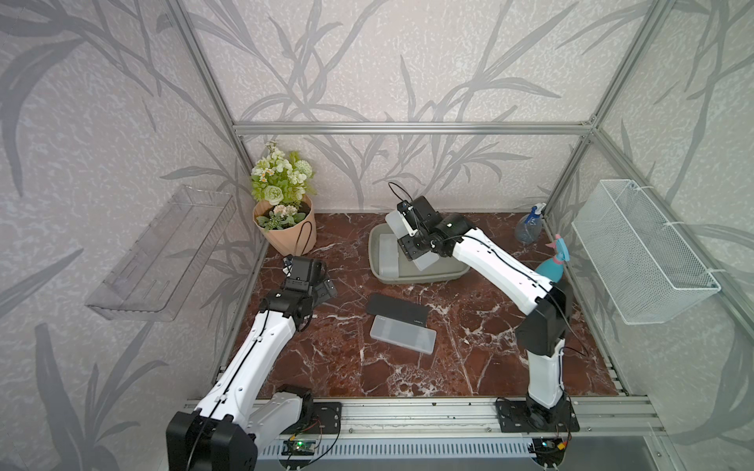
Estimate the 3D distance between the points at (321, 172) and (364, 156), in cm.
18.1
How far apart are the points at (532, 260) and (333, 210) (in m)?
0.83
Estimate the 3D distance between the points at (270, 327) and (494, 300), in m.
0.72
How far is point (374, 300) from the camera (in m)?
0.97
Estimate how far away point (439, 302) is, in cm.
96.8
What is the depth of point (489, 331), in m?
0.91
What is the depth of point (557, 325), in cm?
52.4
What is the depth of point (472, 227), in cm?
58.1
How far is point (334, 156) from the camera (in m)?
1.07
